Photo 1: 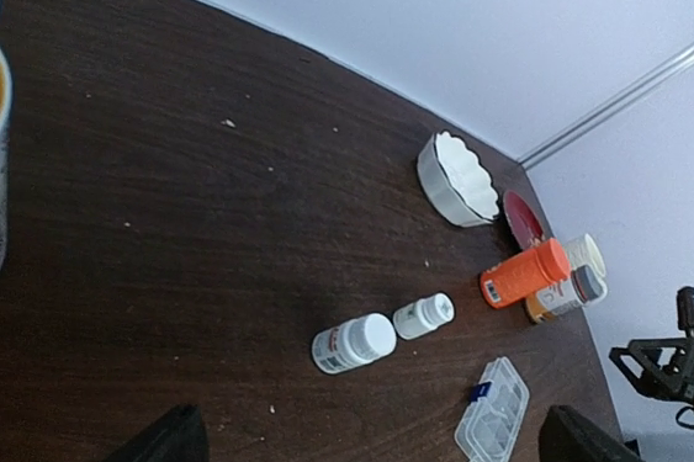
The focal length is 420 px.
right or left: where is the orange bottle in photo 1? Right.
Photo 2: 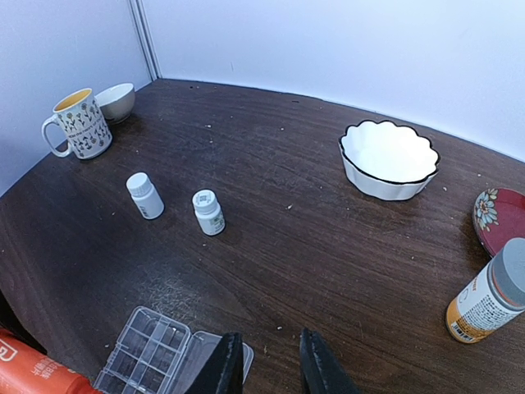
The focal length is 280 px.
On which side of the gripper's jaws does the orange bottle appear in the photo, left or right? Left.
